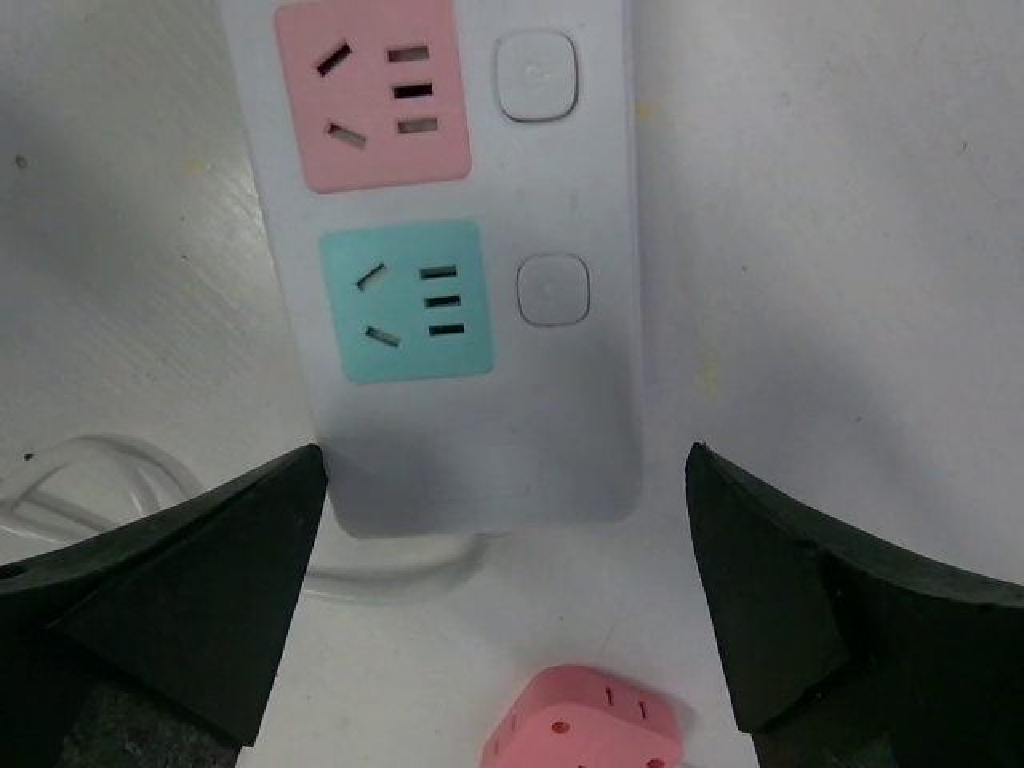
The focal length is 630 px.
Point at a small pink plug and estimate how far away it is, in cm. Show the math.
Position in the image: (578, 716)
Opposite edges: (504, 716), (676, 716)
Size in the image = 676 - 504 = 172 px
Actual size ≈ 5.8 cm
Depth = focal length · actual size / size in the image = 630 · 5.8 / 172 = 21.2 cm
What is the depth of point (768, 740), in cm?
9.6
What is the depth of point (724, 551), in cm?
11.7
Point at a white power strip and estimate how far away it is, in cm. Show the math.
Position in the image: (442, 143)
Opposite edges: (277, 269), (637, 256)
Size in the image = √((637 - 277)² + (269 - 256)²) = 360 px
Actual size ≈ 7.6 cm
Depth = focal length · actual size / size in the image = 630 · 7.6 / 360 = 13.3 cm
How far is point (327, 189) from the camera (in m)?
0.126
